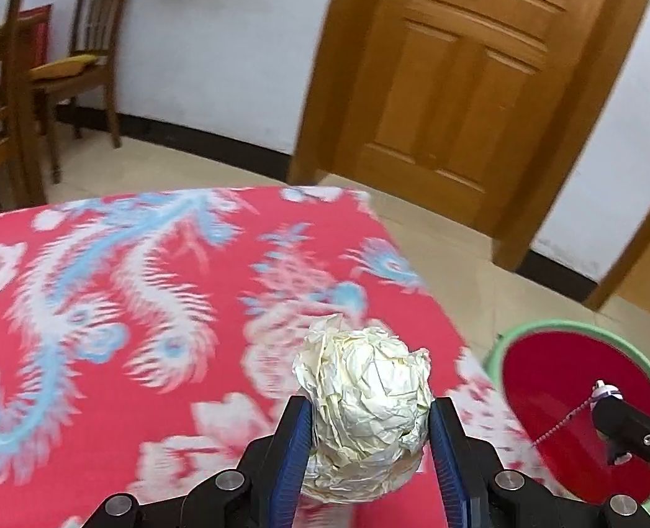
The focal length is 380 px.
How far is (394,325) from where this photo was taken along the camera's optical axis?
289 mm

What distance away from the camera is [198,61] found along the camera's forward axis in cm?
139.7

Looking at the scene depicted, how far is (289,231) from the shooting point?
1.182ft

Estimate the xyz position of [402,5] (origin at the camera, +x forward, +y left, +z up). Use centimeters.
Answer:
(120.9, -25.5, 100.1)

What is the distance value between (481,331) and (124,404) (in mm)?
1108

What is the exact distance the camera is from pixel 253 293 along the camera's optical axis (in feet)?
0.948

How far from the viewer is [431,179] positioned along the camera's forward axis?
155.2 cm

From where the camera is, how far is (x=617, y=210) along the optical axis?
1.103 meters

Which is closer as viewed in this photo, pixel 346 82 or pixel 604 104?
pixel 604 104

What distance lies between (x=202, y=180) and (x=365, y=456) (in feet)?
5.058

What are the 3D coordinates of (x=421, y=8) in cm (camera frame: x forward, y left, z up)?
(119.0, -32.2, 98.4)

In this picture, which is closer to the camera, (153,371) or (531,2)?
(153,371)

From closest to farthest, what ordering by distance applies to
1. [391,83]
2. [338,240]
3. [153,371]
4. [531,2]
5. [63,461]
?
[63,461]
[153,371]
[338,240]
[531,2]
[391,83]

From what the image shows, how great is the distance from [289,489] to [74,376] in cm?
19.9

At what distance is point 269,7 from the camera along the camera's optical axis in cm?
119.2

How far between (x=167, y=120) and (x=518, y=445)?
1828mm

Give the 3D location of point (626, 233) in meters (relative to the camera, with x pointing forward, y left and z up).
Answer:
(1.125, -1.126, 0.152)

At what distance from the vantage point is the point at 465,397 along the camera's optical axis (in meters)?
0.245

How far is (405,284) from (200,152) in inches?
60.70

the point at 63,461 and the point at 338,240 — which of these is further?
the point at 338,240

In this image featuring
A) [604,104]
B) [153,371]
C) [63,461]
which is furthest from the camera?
[604,104]

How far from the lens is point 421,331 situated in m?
0.289

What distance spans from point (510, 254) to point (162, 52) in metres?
1.710
